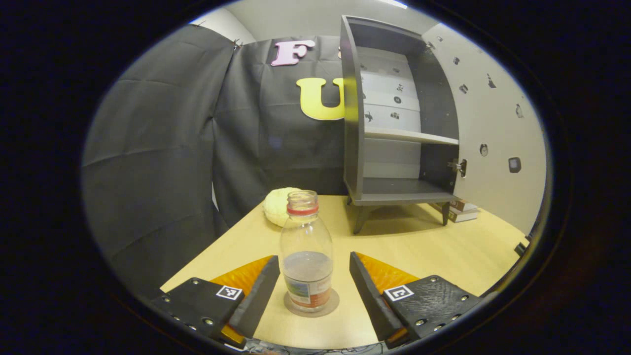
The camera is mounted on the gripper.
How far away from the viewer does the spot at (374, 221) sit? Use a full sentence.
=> The depth at the spot at (374, 221) is 53.7 cm.
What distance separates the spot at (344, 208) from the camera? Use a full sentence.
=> The distance between the lens and the spot at (344, 208) is 66.7 cm.
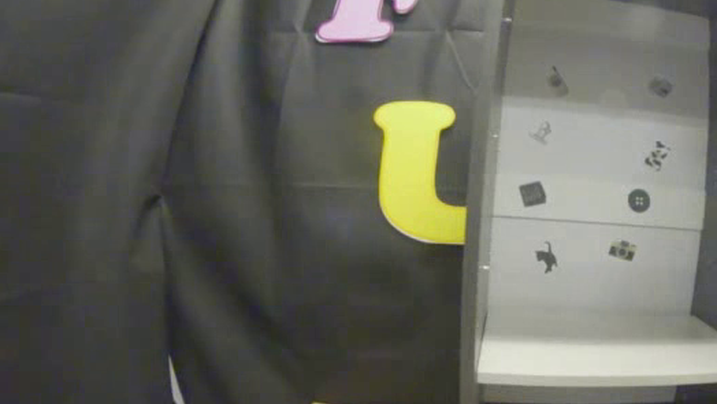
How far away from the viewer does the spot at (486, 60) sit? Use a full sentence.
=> The depth at the spot at (486, 60) is 40.7 cm.
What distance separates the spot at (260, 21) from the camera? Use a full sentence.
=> The distance between the lens and the spot at (260, 21) is 105.0 cm.
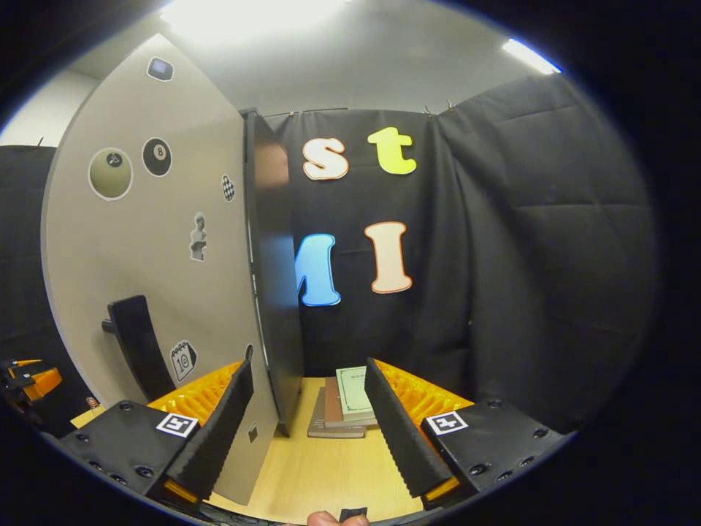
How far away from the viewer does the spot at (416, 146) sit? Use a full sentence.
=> The depth at the spot at (416, 146) is 91.1 cm.
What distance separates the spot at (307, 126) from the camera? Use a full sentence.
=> The distance between the lens and the spot at (307, 126) is 84.0 cm.
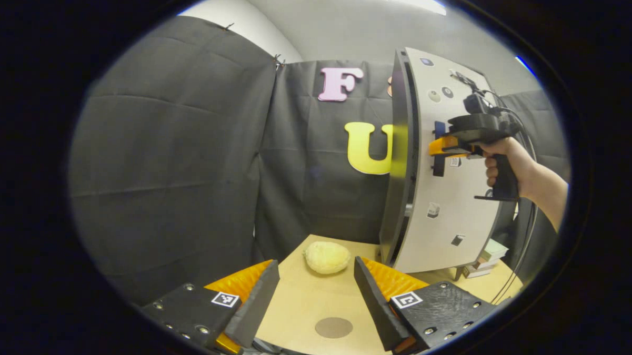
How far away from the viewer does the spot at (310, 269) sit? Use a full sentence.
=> The depth at the spot at (310, 269) is 61.4 cm.
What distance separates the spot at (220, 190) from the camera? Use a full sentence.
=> The distance between the lens and the spot at (220, 190) is 76.3 cm.
